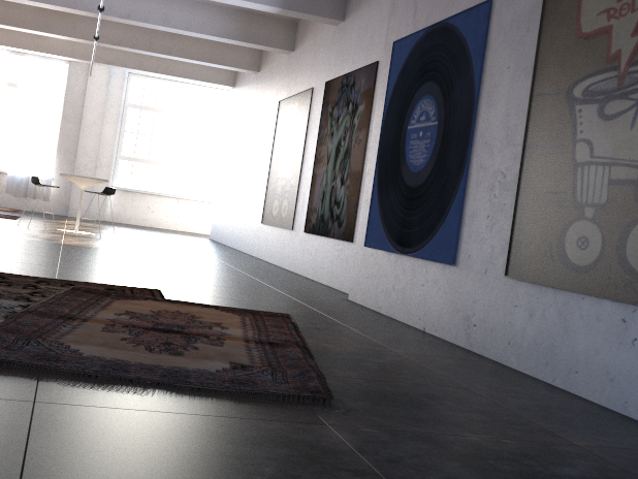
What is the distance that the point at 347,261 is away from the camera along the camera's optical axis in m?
10.6

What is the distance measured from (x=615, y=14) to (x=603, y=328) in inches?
72.9

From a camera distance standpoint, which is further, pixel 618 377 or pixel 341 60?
pixel 341 60

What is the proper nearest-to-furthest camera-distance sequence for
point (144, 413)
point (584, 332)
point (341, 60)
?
point (144, 413) → point (584, 332) → point (341, 60)

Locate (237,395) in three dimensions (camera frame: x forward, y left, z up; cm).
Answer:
(391, 34, -66)

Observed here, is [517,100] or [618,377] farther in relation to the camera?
[517,100]

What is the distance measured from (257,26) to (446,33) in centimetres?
739

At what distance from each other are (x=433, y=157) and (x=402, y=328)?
151cm

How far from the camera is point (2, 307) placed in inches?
211

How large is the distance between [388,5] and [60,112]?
1389cm

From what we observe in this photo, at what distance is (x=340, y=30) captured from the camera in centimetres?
1230

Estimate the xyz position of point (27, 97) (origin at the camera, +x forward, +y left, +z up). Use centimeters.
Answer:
(2200, 703, 342)

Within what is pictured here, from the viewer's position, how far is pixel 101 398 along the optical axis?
11.5 ft

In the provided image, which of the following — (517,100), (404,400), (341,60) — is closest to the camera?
(404,400)

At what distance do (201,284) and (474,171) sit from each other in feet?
10.5

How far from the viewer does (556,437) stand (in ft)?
13.1

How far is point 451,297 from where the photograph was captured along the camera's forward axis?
7130 mm

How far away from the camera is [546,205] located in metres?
5.86

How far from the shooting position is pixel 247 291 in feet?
29.1

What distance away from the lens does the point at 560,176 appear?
5.74m

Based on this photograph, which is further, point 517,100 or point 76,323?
point 517,100

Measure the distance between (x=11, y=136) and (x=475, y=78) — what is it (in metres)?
17.2

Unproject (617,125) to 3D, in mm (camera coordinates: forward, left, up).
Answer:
(5187, -1709, 652)
